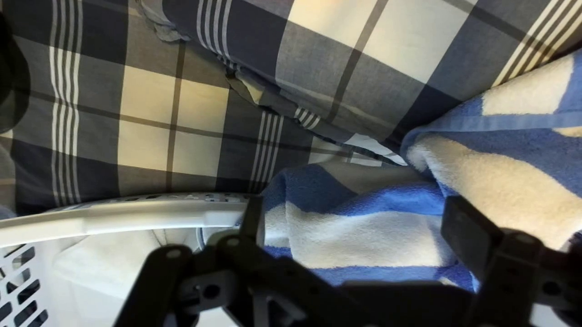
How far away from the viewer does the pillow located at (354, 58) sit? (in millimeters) 346 mm
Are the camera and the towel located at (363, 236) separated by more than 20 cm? yes
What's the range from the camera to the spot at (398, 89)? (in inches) 14.0 in
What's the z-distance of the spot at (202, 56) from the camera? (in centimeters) 51.8 cm
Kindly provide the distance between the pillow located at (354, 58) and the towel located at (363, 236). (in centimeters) 18.6 cm
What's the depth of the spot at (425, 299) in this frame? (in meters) 0.089 m
